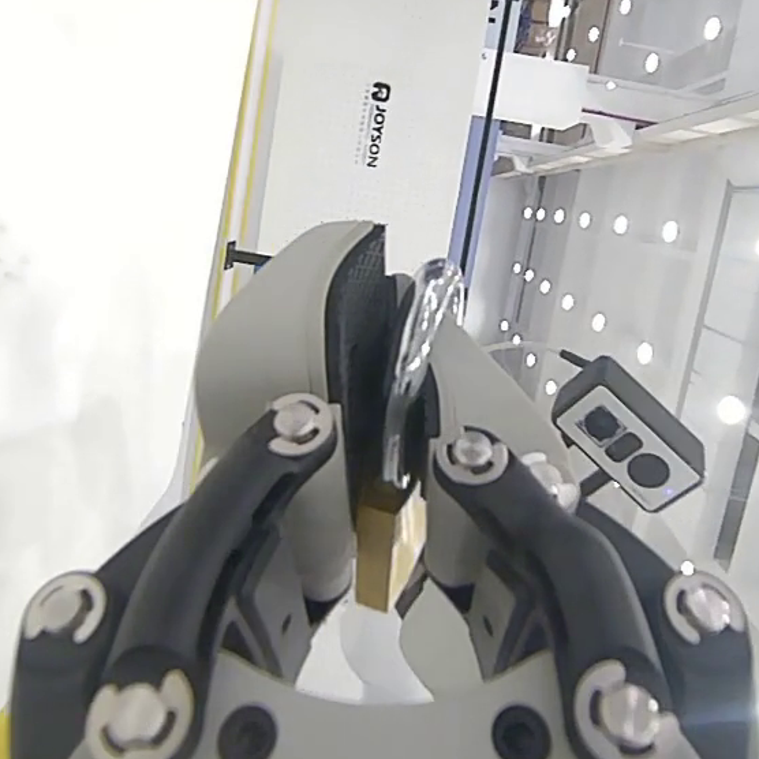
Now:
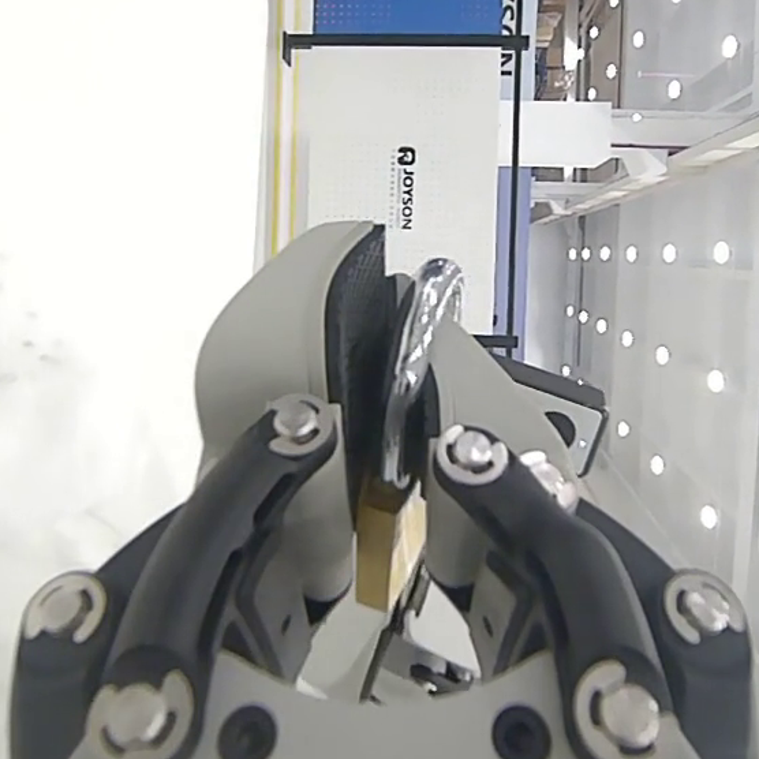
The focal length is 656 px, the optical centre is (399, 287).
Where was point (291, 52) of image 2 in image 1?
out of view
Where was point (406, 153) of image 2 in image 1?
[380, 89]
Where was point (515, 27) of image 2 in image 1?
out of view
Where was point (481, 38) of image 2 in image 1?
out of view
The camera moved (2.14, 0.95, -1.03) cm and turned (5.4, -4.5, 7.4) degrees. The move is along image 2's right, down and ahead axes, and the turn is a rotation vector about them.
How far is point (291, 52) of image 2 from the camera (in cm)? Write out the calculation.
In image 1: out of view, so can't triangulate
Depth by eye ≈ 318.4 cm
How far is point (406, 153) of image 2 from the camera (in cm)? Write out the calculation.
In image 1: (380, 89)
Lens distortion: small
Without the rotation = (380, 89) rotated by (-5.4, 4.5, -7.4) degrees = (410, 155)
Disparity in x = 410 − 406 = 4 px, too small to triangulate
Depth by eye ≈ 318.5 cm
